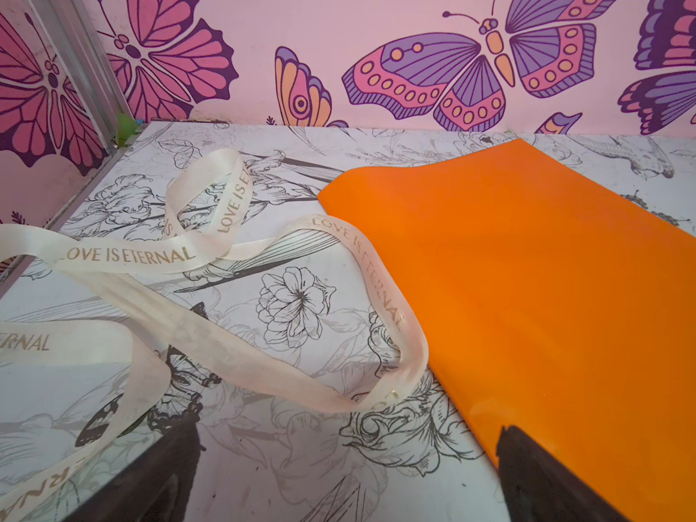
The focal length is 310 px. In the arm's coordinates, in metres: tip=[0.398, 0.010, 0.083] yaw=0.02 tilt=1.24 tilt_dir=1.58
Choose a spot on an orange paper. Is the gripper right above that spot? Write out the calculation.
Orange paper: pixel (608, 338)
Going straight down, the gripper lands at: (338, 497)
Gap right in the image: about 0.180 m
Gap up in the image: about 0.080 m
Image right, in the arm's axes = (cos(yaw), sin(yaw)) = (cos(0.02), sin(0.02)) = (1.000, 0.020)
Image up, in the arm's axes = (-sin(yaw), cos(yaw)) = (-0.020, 1.000)
Move = gap right * image right + gap up * image up = 0.180 * (1.000, 0.020) + 0.080 * (-0.020, 1.000) = (0.178, 0.084) m
New position = tip + move = (0.398, 0.010) + (0.178, 0.084) = (0.576, 0.094) m
Length of the move = sqrt(0.178^2 + 0.084^2) = 0.197 m
Lined up (within 0.02 m)? 0.197 >= 0.02, so no
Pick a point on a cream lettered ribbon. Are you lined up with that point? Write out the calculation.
Cream lettered ribbon: pixel (99, 261)
Going straight down, the gripper lands at: (338, 497)
Gap right in the image: about -0.175 m
Gap up in the image: about 0.135 m
Image right, in the arm's axes = (cos(yaw), sin(yaw)) = (cos(0.02), sin(0.02)) = (1.000, 0.020)
Image up, in the arm's axes = (-sin(yaw), cos(yaw)) = (-0.020, 1.000)
Move = gap right * image right + gap up * image up = -0.175 * (1.000, 0.020) + 0.135 * (-0.020, 1.000) = (-0.178, 0.132) m
New position = tip + move = (0.398, 0.010) + (-0.178, 0.132) = (0.220, 0.142) m
Length of the move = sqrt((-0.178)^2 + 0.132^2) = 0.222 m
Lined up (within 0.02 m)? 0.222 >= 0.02, so no
